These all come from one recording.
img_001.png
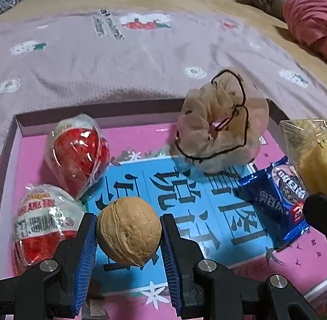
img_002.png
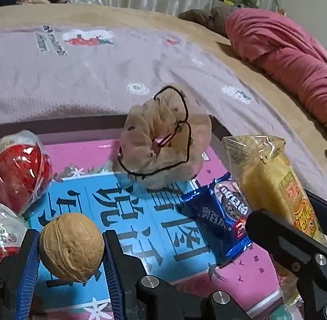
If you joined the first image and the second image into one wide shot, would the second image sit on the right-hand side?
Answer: Yes.
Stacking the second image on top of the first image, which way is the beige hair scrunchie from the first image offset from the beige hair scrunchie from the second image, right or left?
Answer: Right.
